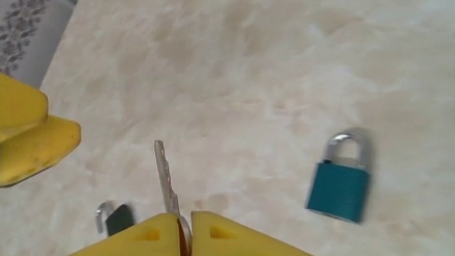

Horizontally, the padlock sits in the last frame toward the right.
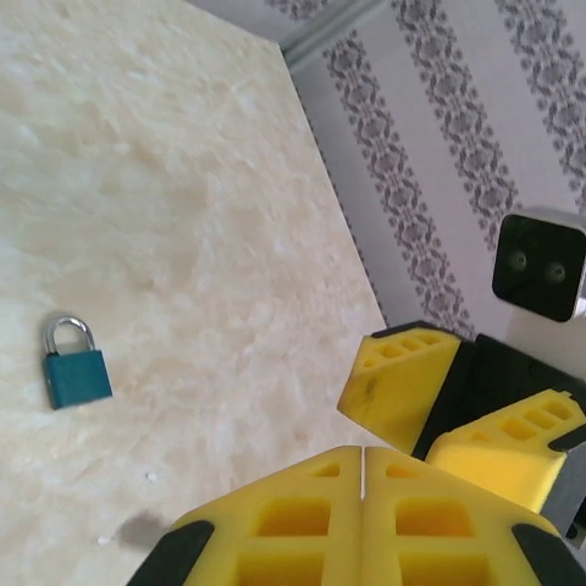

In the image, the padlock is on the left.
